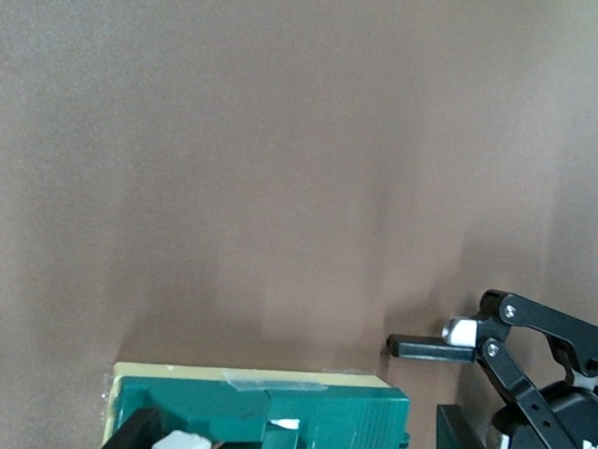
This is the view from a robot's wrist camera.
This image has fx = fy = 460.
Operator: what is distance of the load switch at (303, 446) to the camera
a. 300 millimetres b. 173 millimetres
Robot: b.
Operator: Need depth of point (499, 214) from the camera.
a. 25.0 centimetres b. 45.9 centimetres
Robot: a.
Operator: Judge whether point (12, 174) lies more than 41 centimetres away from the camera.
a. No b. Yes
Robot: a.
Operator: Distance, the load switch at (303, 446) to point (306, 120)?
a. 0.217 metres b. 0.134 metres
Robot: b.
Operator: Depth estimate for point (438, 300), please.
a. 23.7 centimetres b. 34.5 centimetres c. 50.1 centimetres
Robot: a.
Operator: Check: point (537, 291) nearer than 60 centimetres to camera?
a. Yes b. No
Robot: a.
